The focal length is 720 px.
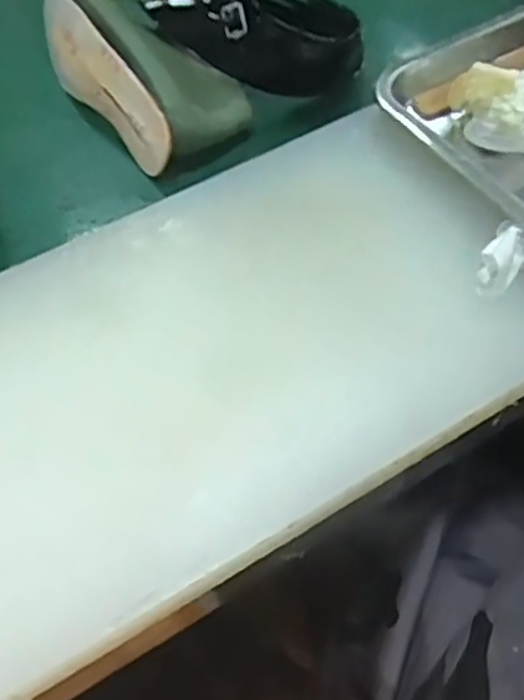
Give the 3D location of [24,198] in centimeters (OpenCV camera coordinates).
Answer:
(-19.4, -12.4, 58.7)

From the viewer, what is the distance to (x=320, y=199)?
0.483 meters

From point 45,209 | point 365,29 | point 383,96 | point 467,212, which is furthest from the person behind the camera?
point 365,29

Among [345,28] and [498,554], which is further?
[345,28]

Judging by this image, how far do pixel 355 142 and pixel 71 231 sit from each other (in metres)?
0.230

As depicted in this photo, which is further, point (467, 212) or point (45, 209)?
point (45, 209)

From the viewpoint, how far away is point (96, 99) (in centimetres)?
60.9

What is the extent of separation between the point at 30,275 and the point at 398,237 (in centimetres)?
24.1

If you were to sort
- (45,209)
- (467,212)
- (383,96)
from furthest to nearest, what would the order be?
1. (45,209)
2. (383,96)
3. (467,212)

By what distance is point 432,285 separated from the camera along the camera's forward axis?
45.2cm

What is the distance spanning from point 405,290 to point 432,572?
0.578 feet

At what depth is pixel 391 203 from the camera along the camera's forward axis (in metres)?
0.472

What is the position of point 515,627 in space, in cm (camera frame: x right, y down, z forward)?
(13.1, 14.2, 37.0)

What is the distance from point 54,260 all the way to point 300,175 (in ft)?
0.573

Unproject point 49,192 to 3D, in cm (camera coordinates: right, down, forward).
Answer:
(-17.4, -12.9, 58.7)

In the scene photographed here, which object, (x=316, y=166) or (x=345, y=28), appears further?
(x=345, y=28)

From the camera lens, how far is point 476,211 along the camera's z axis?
451 millimetres

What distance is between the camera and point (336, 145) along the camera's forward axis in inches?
19.45

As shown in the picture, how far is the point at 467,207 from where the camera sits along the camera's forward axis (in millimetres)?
453

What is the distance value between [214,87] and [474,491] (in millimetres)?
373

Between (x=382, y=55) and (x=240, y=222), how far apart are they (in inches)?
25.49

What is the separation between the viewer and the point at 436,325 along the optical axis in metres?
0.447

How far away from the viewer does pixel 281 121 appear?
61.5 cm
